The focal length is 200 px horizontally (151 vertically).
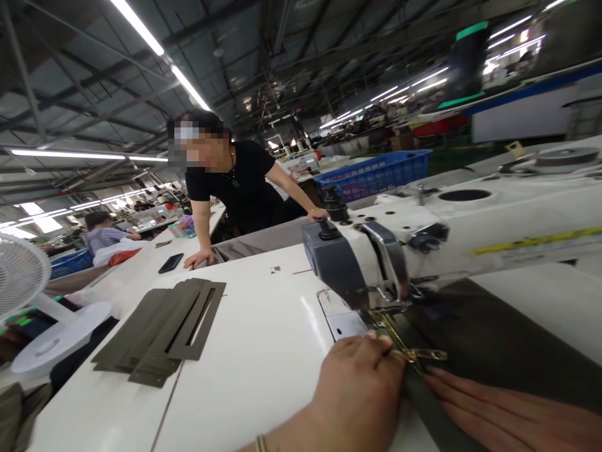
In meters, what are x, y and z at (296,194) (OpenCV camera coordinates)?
(-0.026, -0.182, 0.870)

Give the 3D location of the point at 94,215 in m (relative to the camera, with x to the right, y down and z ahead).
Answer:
(-2.019, -0.136, 1.489)

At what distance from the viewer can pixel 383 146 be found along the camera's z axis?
5.987 metres

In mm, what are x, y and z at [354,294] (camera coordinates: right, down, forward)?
(48, 88, 210)

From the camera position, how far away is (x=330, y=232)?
0.626 ft

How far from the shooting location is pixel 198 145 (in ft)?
1.997

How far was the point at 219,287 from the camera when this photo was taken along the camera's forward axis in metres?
0.452

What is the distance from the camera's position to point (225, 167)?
27.69 inches

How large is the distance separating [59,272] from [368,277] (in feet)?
10.680

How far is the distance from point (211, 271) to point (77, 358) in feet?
1.308

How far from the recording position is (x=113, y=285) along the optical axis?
0.704 m

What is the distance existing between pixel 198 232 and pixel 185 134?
1.631 ft

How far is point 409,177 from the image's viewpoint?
1.589 metres

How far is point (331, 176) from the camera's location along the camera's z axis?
172.8 centimetres

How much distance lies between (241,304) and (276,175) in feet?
2.177

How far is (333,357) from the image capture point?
228mm
